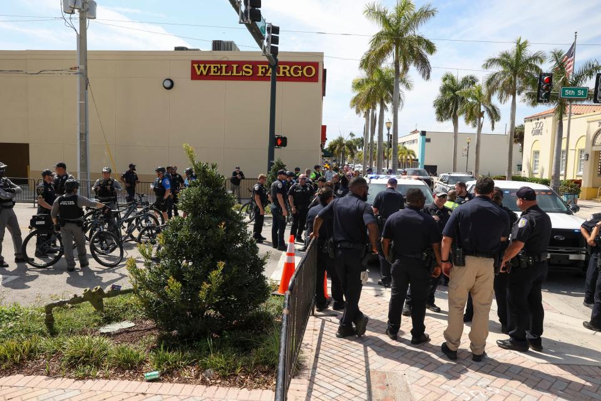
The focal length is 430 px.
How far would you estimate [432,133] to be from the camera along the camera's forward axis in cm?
7488

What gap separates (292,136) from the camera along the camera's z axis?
2412cm

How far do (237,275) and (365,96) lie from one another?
109 ft

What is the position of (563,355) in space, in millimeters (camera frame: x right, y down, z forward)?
(2901, 1712, 4781)

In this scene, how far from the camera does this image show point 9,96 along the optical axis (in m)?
25.0

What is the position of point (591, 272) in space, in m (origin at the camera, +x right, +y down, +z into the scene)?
(4.49, 1.11, 6.68)

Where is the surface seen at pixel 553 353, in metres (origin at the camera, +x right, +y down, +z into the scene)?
(2.83, 1.70, 4.84)

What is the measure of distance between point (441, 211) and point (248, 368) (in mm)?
4110

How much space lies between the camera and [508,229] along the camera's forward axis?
4695mm

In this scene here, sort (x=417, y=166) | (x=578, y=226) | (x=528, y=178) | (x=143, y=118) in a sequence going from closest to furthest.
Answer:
(x=578, y=226)
(x=143, y=118)
(x=528, y=178)
(x=417, y=166)

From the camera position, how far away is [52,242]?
28.6ft

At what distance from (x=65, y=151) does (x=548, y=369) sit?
26.5 m

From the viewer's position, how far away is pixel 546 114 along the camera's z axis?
36.2m

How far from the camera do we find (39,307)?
5832mm

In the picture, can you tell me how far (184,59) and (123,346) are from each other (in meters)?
22.5

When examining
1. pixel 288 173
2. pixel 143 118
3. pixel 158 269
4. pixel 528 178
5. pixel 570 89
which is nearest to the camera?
pixel 158 269

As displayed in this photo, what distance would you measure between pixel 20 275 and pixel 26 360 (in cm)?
416

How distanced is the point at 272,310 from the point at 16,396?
2.72 m

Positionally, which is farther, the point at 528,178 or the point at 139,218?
the point at 528,178

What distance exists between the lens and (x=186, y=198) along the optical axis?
464 centimetres

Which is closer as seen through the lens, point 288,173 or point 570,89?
point 288,173

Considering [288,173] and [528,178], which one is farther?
[528,178]

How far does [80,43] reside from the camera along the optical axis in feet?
51.9
